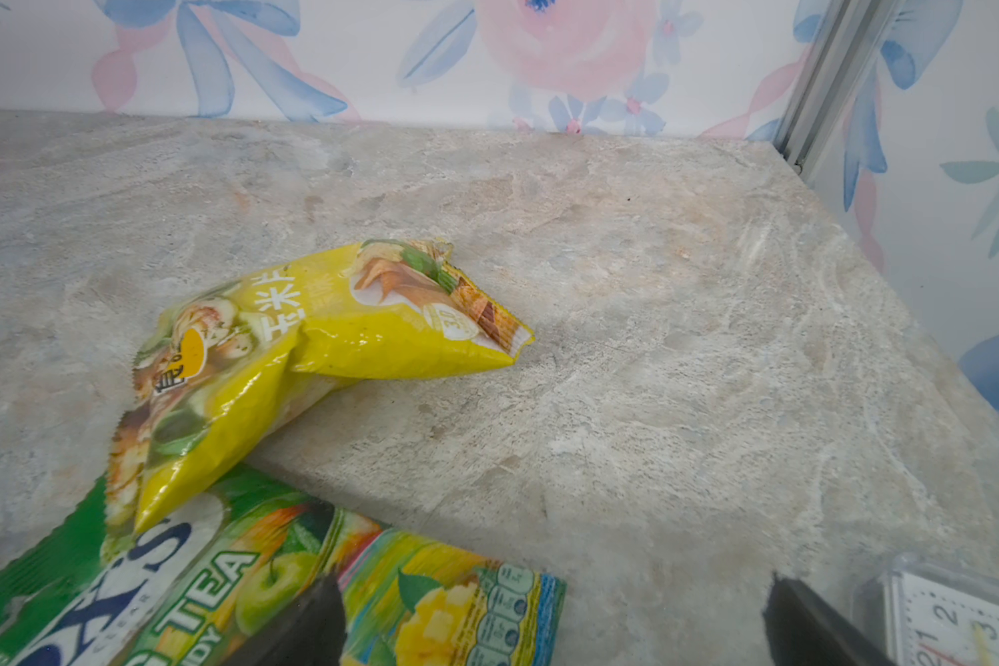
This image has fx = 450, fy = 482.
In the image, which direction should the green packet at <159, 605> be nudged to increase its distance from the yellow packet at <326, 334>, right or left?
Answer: Left
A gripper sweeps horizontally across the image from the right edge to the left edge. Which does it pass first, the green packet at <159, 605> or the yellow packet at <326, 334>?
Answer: The yellow packet
